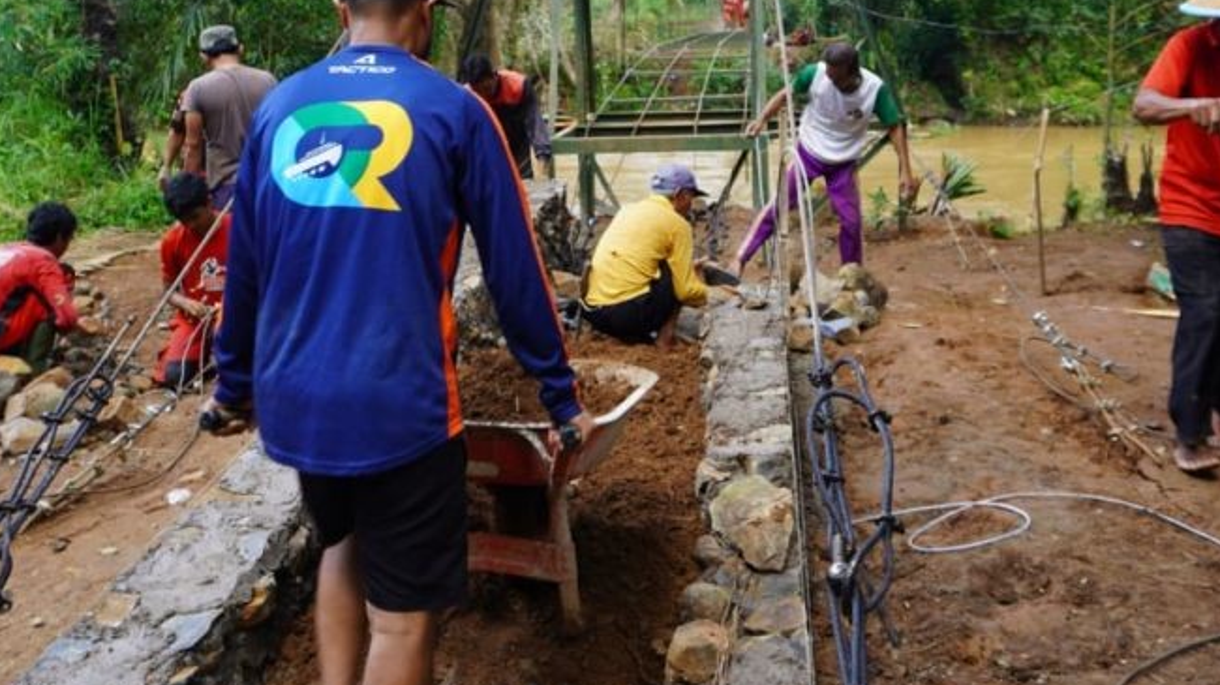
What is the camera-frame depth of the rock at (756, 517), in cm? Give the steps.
Opposite edges: (756, 474), (756, 570)
True size across the view ≈ 27.8 cm
Size in the image = 570 - 474 = 96 px
Focal length ≈ 1130 px
Distance from the camera = focal length · true size / size in the image = 1130 · 27.8 / 96 = 327.2 cm
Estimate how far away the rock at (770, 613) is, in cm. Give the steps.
Opposite edges: (740, 623), (808, 619)
True size across the view ≈ 17.4 cm
Size in the image = √((808 - 740)² + (623 - 619)²) = 68 px
Distance from the camera = focal length · true size / size in the image = 1130 · 17.4 / 68 = 289.1 cm
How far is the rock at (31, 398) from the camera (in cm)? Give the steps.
Opposite edges: (8, 400), (61, 400)
True size across the view ≈ 23.8 cm
Size in the image = 61 - 8 = 53 px
Distance from the camera = focal length · true size / size in the image = 1130 · 23.8 / 53 = 507.4 cm
